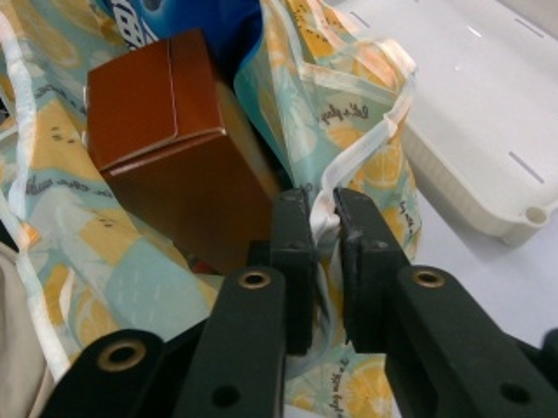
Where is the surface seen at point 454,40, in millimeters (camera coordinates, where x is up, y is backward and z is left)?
(167, -366, -174)

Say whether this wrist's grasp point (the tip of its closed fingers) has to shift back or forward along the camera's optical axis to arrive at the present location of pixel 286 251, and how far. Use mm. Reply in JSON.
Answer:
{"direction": "back", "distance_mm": 36}

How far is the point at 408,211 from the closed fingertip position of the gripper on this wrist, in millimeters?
165

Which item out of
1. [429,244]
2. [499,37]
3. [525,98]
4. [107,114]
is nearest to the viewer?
[107,114]

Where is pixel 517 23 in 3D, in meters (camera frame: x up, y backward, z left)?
(0.184, -0.361, -0.236)

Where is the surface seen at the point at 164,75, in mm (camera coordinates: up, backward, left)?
(47, -136, 40)

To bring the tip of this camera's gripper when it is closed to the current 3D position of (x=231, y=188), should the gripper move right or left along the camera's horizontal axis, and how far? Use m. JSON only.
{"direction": "left", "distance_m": 0.032}

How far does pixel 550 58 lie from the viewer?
1.101 ft

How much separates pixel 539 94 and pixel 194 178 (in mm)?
331

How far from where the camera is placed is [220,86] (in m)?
0.125

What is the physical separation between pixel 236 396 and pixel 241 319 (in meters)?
0.014

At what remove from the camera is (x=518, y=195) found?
0.919ft

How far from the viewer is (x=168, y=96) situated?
5.15 inches

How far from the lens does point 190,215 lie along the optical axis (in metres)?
0.142

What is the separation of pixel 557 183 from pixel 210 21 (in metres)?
0.281

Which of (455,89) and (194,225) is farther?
(455,89)

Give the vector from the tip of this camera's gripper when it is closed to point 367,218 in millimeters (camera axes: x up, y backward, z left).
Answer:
(4, 23, -6)

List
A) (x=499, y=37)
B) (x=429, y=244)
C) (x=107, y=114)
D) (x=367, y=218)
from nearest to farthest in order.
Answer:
(x=367, y=218), (x=107, y=114), (x=429, y=244), (x=499, y=37)

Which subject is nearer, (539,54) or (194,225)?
(194,225)

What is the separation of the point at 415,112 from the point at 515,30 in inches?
5.60

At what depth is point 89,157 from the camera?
0.374ft

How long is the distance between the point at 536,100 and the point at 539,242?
13.5 centimetres

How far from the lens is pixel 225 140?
0.123 metres

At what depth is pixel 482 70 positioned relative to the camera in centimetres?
34.3

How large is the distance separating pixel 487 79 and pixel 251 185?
0.308 m

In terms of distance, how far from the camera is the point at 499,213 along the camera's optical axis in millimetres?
243

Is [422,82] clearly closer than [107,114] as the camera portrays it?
No
